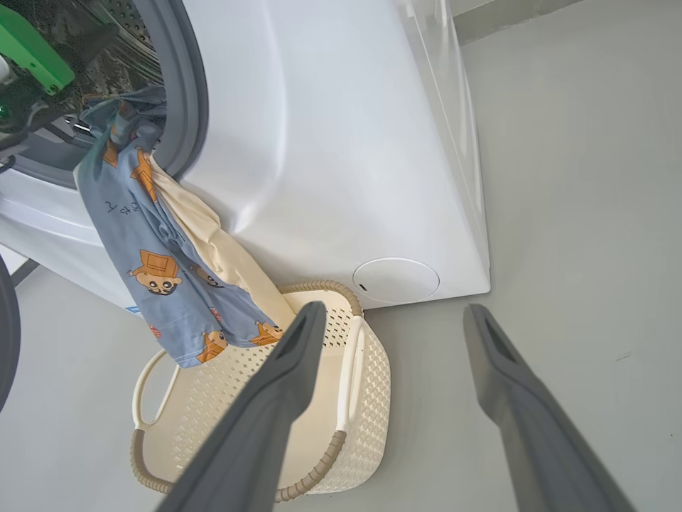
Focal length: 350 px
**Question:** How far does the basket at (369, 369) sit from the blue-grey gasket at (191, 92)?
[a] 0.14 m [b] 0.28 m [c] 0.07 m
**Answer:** [b]

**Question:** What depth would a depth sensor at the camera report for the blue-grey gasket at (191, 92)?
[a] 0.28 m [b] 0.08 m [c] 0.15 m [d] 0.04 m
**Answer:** [a]

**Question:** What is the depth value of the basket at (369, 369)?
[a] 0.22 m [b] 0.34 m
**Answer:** [b]

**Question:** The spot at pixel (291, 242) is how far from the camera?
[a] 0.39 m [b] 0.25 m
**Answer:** [a]

